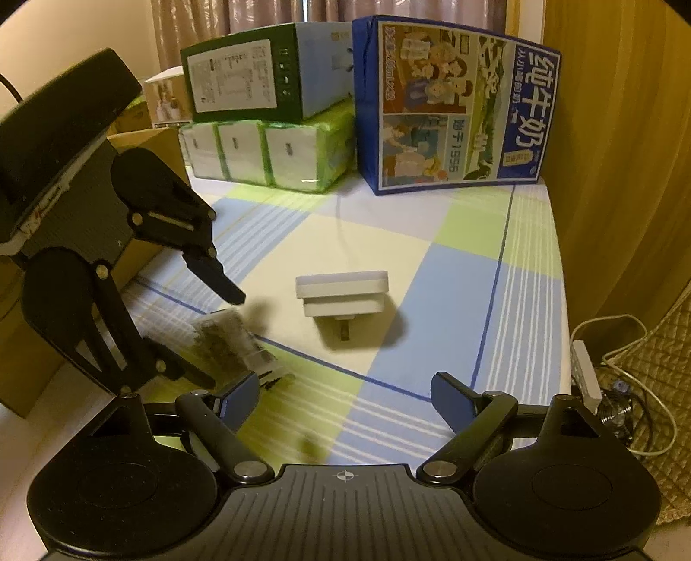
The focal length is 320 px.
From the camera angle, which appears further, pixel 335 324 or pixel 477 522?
pixel 335 324

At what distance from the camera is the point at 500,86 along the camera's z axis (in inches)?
12.16

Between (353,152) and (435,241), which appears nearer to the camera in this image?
(435,241)

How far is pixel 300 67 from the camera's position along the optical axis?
29.6cm

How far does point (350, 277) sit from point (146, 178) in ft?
0.495

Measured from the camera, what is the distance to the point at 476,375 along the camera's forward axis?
0.224 metres

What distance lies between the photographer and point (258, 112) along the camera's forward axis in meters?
0.355

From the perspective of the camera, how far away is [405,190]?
40.0 centimetres

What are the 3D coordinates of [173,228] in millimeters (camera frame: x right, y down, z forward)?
(-108, -45, 182)

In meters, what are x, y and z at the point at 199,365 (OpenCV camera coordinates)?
(-0.116, 0.053, 0.238)

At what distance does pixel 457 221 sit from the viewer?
0.358 meters

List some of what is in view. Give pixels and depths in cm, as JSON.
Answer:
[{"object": "adapter", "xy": [341, 298], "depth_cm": 21.8}, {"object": "tissue pack", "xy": [262, 156], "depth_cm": 39.5}, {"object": "packet", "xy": [229, 341], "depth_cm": 22.8}, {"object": "milk box", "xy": [454, 104], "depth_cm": 32.3}, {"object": "green box", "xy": [246, 74], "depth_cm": 31.9}]

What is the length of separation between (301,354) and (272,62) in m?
0.326

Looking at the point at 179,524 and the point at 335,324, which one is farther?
the point at 335,324

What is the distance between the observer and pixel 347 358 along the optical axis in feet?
0.789

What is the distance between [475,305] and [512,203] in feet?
0.714

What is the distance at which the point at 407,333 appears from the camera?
25.3 centimetres

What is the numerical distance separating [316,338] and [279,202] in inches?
8.68
